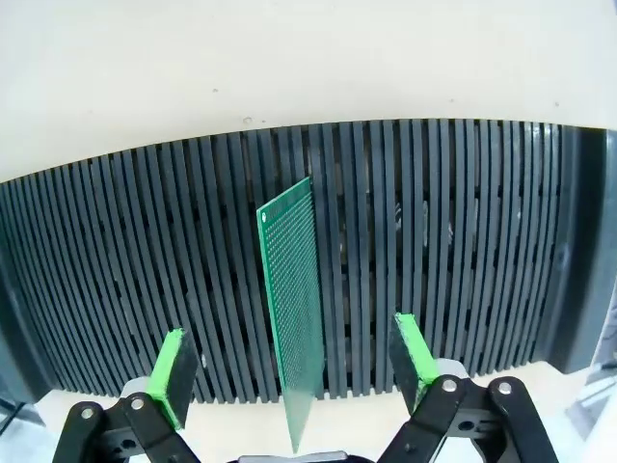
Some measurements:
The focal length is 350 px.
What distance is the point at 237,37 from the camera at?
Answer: It's roughly 6.9 in from the lens.
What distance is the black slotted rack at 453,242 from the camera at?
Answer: Close to 7.6 in.
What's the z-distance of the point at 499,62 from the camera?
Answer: I'd say 7.0 in.
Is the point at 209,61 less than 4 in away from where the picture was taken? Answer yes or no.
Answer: No.
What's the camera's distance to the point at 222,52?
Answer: I'd say 7.0 in.
